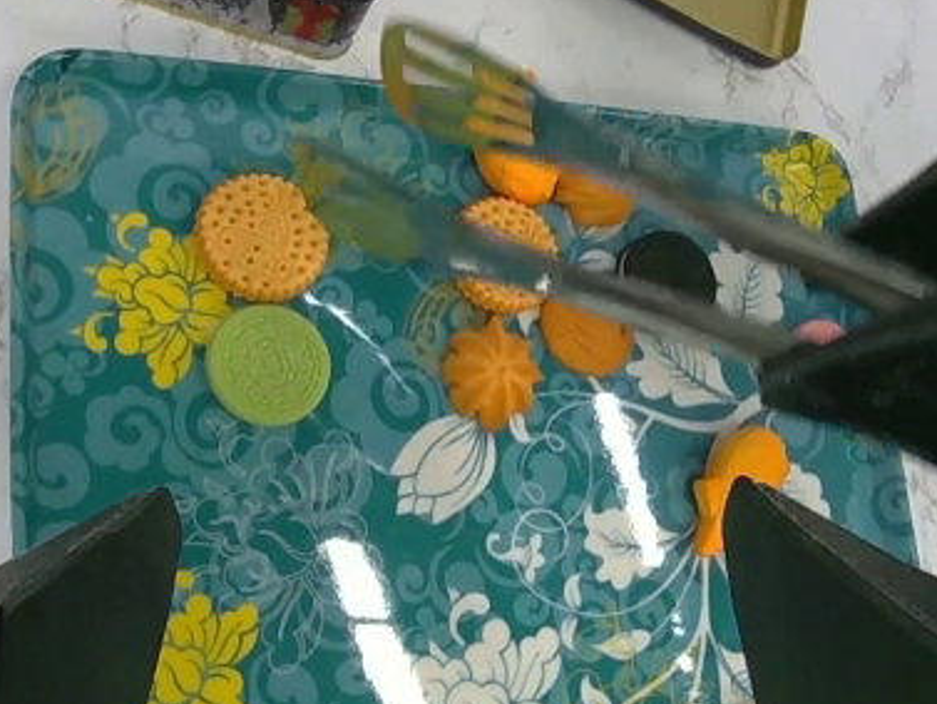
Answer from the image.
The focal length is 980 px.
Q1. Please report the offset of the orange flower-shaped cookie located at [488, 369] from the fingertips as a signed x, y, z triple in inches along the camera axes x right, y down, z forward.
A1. [0.6, -1.0, 9.1]

